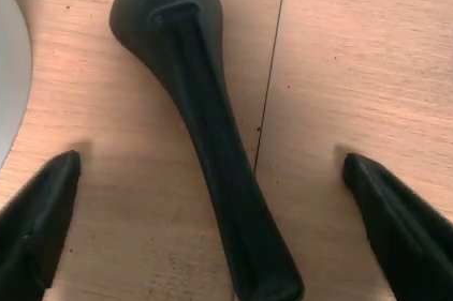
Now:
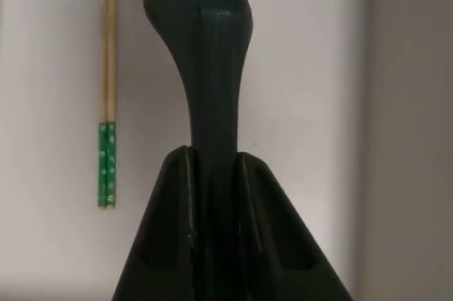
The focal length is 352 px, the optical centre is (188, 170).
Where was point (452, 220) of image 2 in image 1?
out of view
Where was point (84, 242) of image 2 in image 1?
out of view
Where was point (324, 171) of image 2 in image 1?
out of view
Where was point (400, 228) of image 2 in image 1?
out of view
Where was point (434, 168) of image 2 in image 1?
out of view
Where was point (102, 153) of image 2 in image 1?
out of view
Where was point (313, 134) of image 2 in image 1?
out of view
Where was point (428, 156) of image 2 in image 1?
out of view
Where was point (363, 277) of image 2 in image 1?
out of view
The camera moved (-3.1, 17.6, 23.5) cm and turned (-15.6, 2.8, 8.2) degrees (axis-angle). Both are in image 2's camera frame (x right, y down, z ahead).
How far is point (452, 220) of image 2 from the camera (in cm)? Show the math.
Match in image 1: out of view, so can't triangulate
Estimated depth: about 20.5 cm
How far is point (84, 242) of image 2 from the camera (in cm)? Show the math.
Match in image 1: out of view, so can't triangulate
Estimated depth: about 30.8 cm
